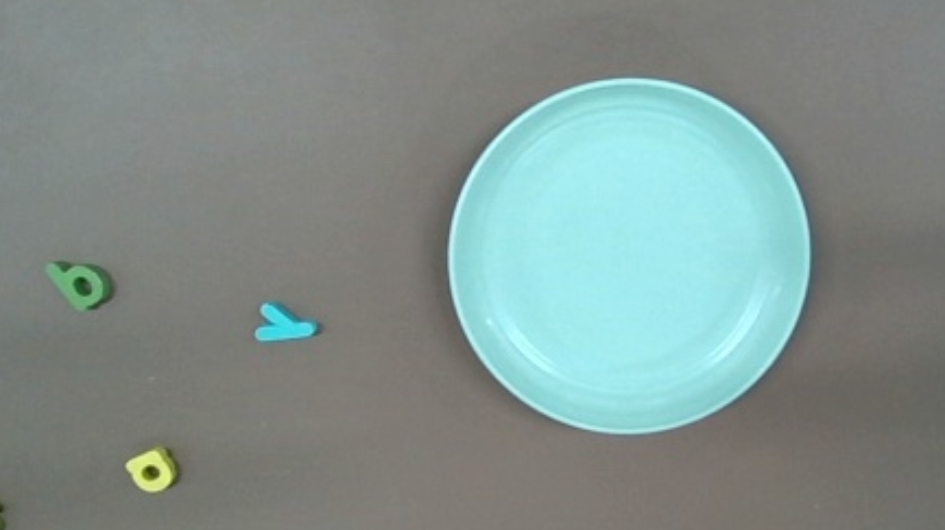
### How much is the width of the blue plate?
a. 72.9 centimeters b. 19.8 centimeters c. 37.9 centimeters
b.

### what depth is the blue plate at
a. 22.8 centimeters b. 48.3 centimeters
b.

